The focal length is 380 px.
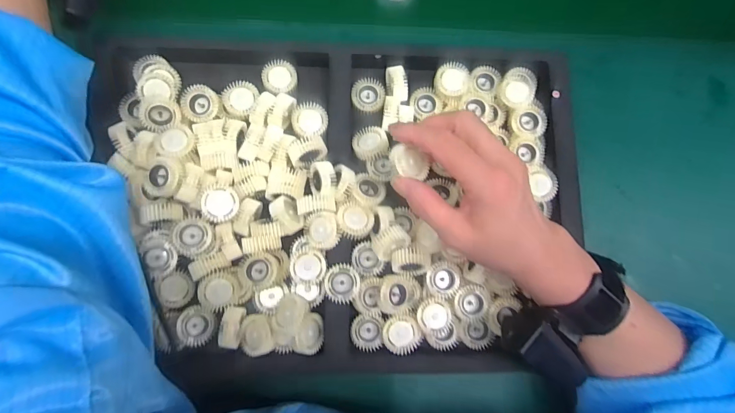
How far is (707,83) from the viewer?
1.347 feet

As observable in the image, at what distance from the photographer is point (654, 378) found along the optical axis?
27.3 centimetres

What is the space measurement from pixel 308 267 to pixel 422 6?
57.3cm

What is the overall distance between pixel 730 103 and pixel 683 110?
0.174ft

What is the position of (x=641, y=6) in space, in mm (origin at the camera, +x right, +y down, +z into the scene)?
(379, -276, 530)

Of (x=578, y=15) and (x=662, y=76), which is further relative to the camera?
(x=578, y=15)

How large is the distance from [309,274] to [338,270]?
2.4 cm

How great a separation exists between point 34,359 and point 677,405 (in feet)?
1.227

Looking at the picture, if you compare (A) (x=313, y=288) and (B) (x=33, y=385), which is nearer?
(B) (x=33, y=385)

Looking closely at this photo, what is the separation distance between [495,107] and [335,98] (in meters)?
0.154

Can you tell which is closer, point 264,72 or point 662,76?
point 264,72

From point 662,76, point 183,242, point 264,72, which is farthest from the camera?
point 662,76

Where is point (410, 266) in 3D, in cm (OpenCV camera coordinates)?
(3.6, 5.1, 32.2)

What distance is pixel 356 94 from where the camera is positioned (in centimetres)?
36.3

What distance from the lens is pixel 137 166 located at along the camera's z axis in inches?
12.84

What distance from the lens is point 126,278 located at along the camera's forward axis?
0.235m

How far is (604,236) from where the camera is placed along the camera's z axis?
1.302ft

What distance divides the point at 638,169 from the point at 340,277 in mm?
335

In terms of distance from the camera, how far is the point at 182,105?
1.101ft

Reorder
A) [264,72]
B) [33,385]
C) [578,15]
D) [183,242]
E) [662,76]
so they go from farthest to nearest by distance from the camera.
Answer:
[578,15], [662,76], [264,72], [183,242], [33,385]

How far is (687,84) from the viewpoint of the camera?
40.9 centimetres

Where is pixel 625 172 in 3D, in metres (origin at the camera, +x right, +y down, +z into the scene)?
(0.271, -0.036, 0.401)

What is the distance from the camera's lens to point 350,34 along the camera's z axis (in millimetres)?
392
